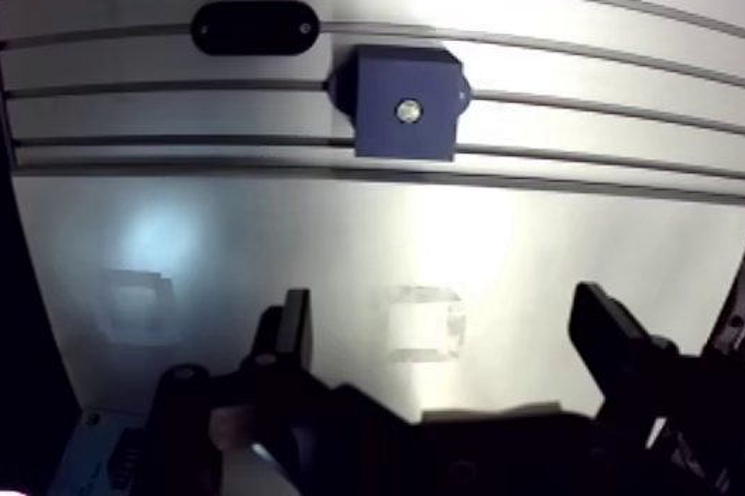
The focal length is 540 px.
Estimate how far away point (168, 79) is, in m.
0.433
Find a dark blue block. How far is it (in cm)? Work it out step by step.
Pixel: (405, 73)
Edges: (355, 100), (461, 105)
Apparent size = √((461 − 355)² + (105 − 100)²) = 106 px
Actual size ≈ 7.6 cm
Distance = focal length × actual size ÷ apparent size = 540 × 7.6 ÷ 106 = 38.7 cm
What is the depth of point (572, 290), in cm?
52.7
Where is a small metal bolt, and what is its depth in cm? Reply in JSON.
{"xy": [409, 110], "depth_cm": 37.7}
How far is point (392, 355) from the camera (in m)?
0.565
